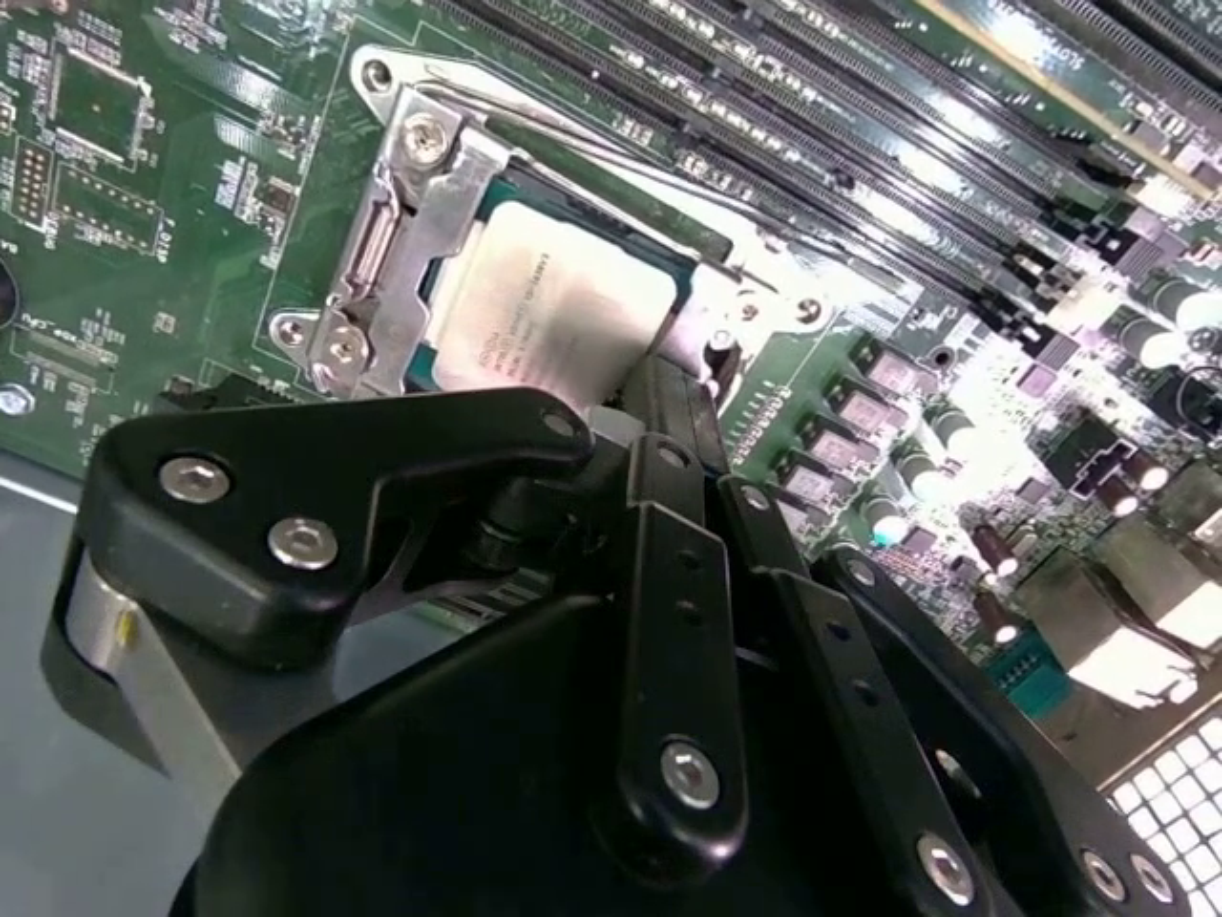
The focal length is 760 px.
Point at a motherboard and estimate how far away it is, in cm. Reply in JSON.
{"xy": [155, 172], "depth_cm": 14.8}
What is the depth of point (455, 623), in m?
0.205
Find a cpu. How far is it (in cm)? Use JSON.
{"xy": [545, 297], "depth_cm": 14.9}
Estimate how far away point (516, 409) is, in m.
0.113
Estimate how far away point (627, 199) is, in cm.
14.6
